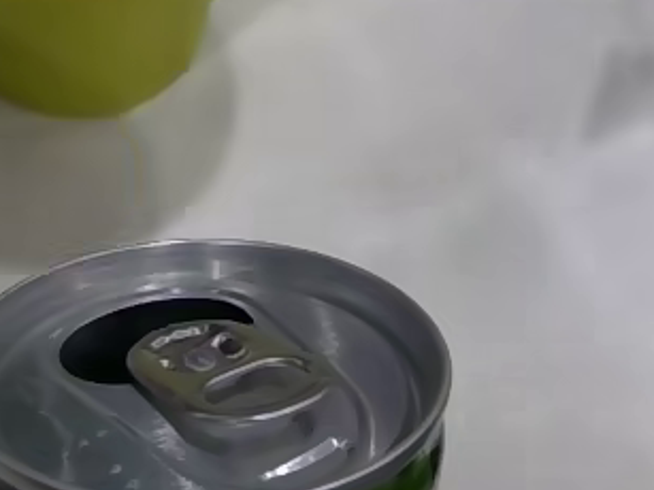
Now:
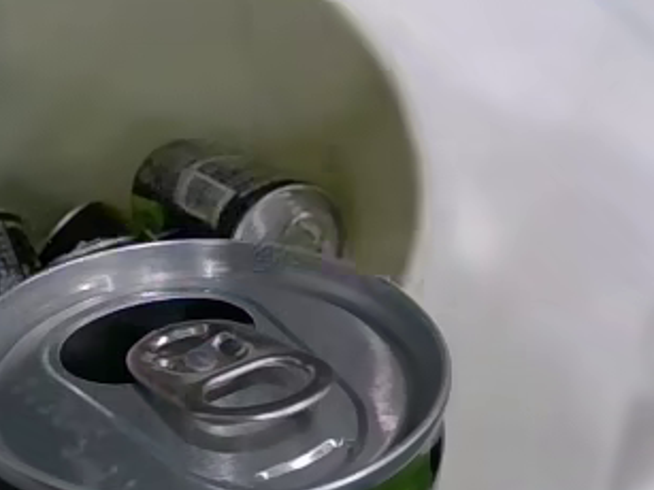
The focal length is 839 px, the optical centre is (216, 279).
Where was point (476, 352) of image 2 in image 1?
[451, 13]
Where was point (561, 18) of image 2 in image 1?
out of view
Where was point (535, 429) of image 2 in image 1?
[511, 76]
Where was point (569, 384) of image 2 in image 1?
[547, 41]
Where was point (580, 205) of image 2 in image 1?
out of view
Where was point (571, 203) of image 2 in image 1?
out of view
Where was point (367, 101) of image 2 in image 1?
out of view
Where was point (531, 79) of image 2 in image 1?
out of view
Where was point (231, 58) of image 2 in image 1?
out of view
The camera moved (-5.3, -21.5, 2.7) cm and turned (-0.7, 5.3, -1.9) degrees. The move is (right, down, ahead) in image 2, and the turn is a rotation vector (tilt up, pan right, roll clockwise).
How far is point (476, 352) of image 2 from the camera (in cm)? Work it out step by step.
In image 1: (451, 13)
Lens distortion: small
Corrected for the turn = (451, 13) rotated by (0.7, -5.3, 1.9) degrees = (379, 14)
Disparity in y = 14 − 352 = -338 px
Pixels from centre = 14 − 279 = -265 px
Depth = (focal length × move down − pixels from centre × move ahead) / disparity = (839 × (-21.5) − (-265) × 2.7) / (-338) = (-18038.5 − (-715.5)) / (-338) = -17323 / (-338) = 51.3 cm
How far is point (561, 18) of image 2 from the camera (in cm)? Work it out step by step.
In image 1: out of view, so can't triangulate
Estimated depth ≈ 62.9 cm
